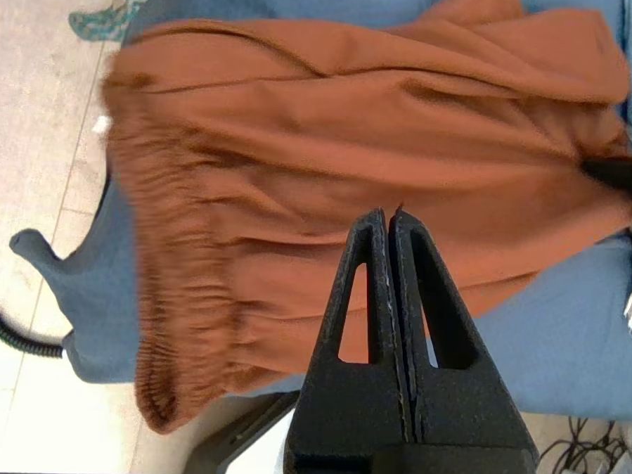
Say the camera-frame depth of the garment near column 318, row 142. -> 29.9 centimetres
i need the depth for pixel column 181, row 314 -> 27.0 centimetres
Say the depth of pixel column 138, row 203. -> 28.0 centimetres
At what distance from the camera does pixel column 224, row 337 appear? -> 27.8 centimetres
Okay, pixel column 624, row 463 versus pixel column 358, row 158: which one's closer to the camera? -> pixel column 358, row 158
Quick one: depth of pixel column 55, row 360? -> 78.6 centimetres
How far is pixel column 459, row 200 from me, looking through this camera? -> 35.2 centimetres
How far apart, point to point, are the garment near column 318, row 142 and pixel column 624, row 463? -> 158.2 centimetres
